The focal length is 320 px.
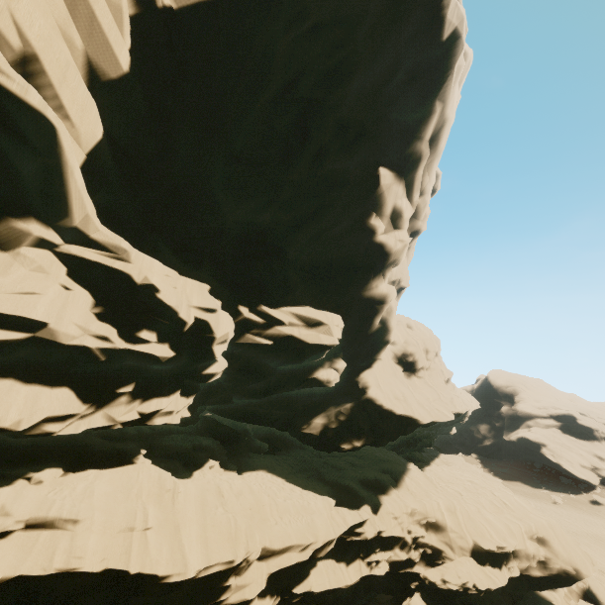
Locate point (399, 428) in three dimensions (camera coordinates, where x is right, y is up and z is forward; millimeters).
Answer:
(6748, -8753, 21862)

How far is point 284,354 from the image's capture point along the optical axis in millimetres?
18486

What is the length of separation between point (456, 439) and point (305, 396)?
6742cm

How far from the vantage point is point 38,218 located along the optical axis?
8903 millimetres

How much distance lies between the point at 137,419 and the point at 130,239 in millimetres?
7194

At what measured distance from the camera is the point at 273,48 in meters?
15.9

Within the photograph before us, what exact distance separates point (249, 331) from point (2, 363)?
10074 mm

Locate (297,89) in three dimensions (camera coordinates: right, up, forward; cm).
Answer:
(-25, 1128, 1695)

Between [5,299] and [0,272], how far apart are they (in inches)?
36.7

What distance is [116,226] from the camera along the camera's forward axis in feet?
40.6

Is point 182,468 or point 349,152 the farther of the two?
point 349,152

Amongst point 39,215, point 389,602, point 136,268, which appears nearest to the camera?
point 39,215

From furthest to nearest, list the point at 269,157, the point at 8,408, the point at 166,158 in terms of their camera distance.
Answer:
1. the point at 269,157
2. the point at 166,158
3. the point at 8,408

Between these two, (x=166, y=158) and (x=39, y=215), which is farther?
(x=166, y=158)

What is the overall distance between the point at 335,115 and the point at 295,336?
12.7 m

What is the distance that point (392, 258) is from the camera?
74.7ft

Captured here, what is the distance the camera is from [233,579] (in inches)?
485

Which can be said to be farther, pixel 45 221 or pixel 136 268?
pixel 136 268

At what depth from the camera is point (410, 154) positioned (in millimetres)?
21991

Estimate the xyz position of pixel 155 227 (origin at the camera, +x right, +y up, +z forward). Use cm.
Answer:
(-700, 358, 1523)

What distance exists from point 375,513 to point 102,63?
2541 centimetres

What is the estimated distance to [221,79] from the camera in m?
15.1

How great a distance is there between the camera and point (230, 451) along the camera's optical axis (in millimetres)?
22993
